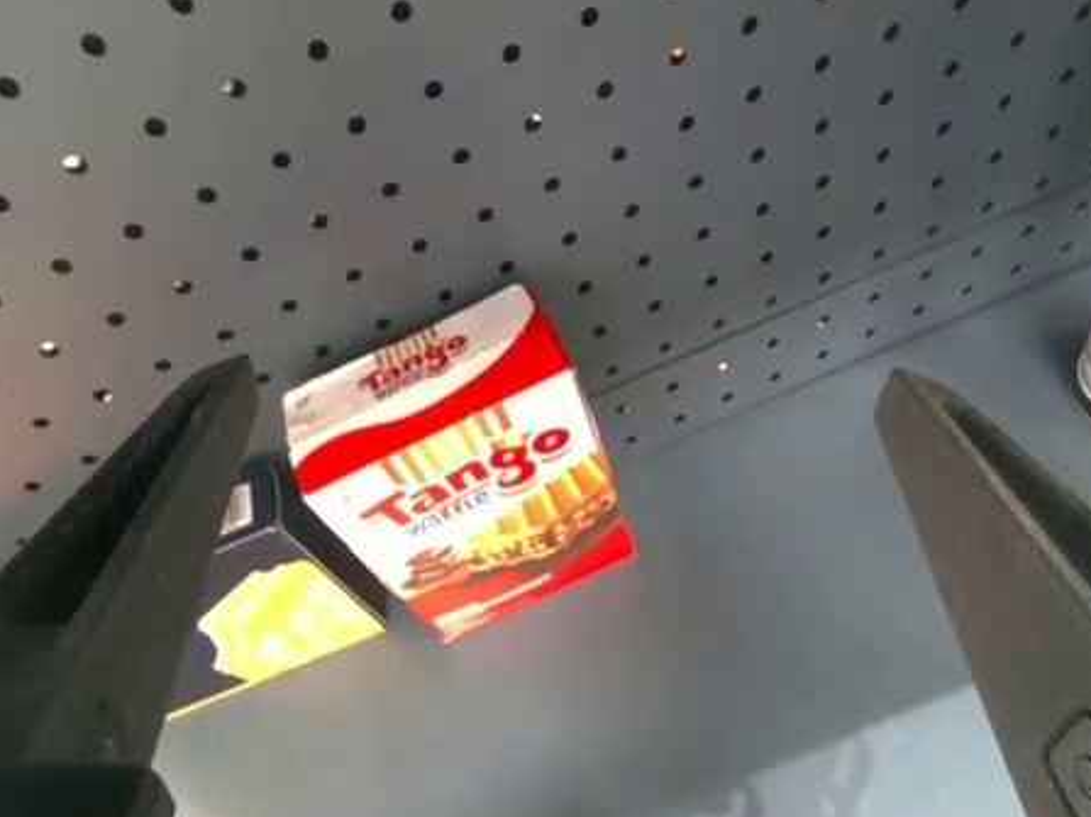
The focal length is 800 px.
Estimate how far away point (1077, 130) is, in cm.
31.2
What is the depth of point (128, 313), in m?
0.258
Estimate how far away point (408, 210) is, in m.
0.259
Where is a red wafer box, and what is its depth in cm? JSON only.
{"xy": [450, 464], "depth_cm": 27.5}
